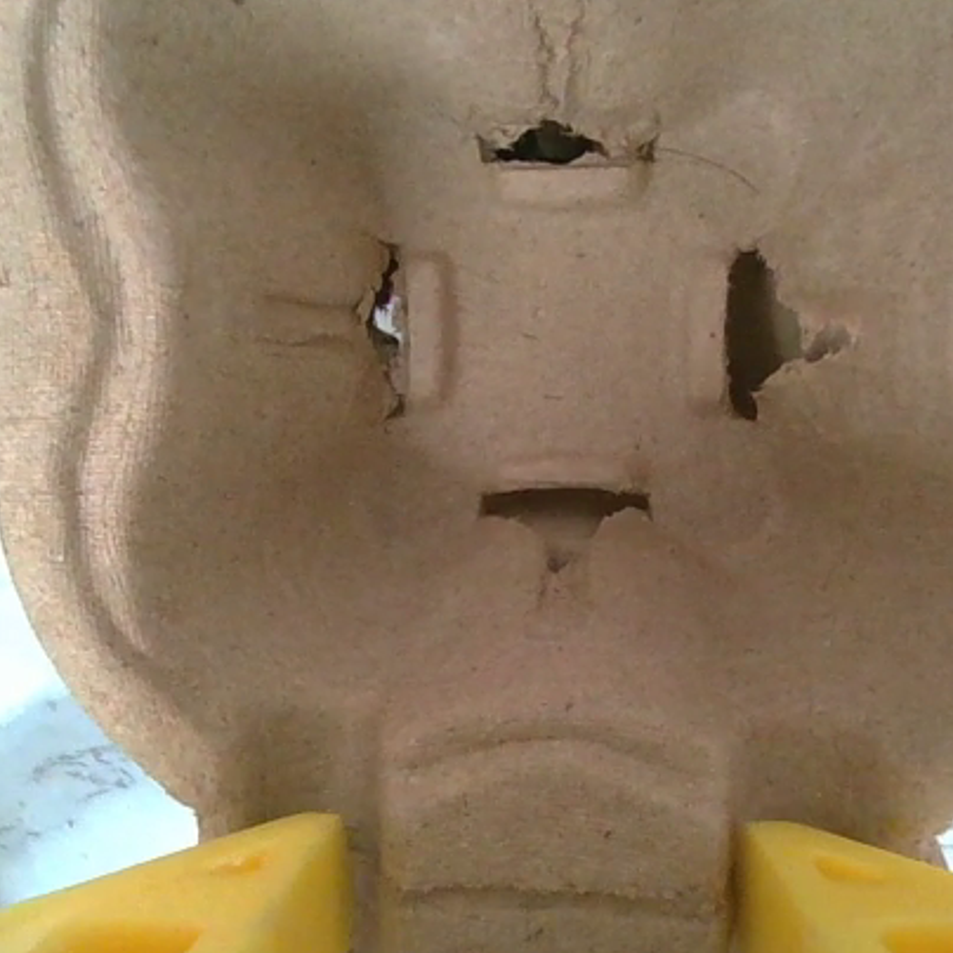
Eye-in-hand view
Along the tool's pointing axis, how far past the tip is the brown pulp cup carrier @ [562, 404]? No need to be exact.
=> Roughly 2 in.
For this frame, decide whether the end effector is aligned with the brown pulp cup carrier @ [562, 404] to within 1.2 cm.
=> Nope.
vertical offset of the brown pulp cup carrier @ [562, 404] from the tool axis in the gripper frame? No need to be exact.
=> Up by 1 in.
